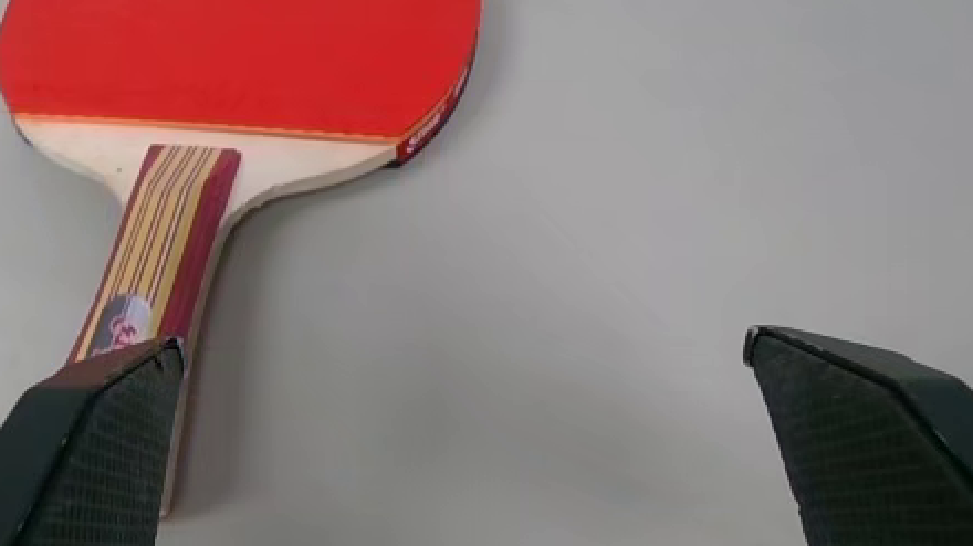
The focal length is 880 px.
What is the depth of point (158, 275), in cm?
20.7
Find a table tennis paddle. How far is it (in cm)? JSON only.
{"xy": [246, 27], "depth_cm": 26.9}
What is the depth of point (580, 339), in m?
0.217
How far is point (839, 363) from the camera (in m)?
0.087
